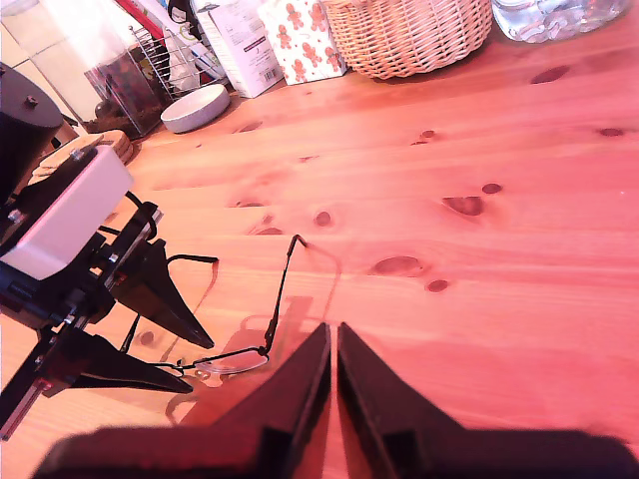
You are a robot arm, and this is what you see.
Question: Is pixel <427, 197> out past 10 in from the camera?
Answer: yep

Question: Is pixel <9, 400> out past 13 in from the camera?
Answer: nope

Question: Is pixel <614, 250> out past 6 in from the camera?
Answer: yep

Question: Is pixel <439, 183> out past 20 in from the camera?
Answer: nope

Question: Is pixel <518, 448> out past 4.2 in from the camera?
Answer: nope

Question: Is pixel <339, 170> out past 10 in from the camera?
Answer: yep

